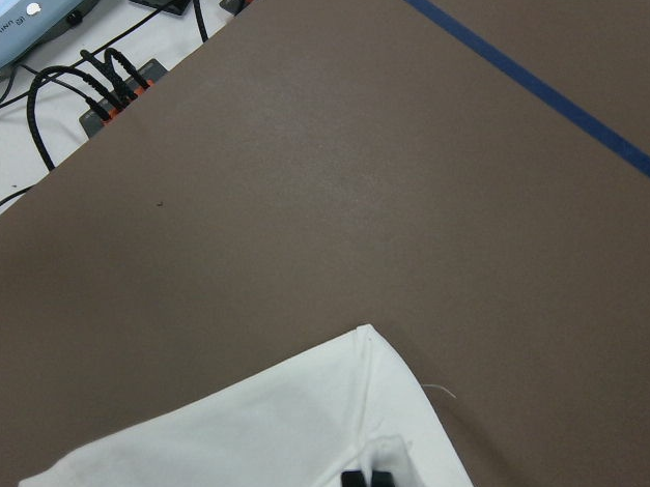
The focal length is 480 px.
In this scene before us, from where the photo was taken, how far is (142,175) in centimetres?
31.8

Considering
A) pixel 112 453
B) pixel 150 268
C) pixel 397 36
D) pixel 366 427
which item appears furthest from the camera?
pixel 397 36

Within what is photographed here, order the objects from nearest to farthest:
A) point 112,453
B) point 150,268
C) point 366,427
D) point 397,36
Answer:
point 366,427, point 112,453, point 150,268, point 397,36

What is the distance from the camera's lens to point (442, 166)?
28.2cm

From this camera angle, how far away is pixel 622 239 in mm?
250

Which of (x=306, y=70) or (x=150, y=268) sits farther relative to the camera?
(x=306, y=70)

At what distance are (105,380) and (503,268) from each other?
0.764 ft

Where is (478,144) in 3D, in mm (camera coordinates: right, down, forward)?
(90, -58, 282)

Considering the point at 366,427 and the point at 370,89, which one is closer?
the point at 366,427

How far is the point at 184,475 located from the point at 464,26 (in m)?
0.315

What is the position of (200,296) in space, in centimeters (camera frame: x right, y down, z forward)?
(-7.3, 3.2, 28.4)

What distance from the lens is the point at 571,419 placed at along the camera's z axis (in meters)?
0.228

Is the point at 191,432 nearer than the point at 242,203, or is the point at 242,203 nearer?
the point at 191,432

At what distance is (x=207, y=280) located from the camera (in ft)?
0.938

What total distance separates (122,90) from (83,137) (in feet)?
0.413

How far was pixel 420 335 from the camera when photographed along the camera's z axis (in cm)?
25.4

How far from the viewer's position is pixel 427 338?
25.2 cm

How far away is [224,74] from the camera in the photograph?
334 mm

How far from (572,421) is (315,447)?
12.5 cm

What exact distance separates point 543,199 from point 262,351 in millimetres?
177

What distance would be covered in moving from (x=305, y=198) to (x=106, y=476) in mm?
188

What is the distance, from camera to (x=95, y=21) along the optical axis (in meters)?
0.514

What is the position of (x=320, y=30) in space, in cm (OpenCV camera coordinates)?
(-0.3, -14.7, 33.0)
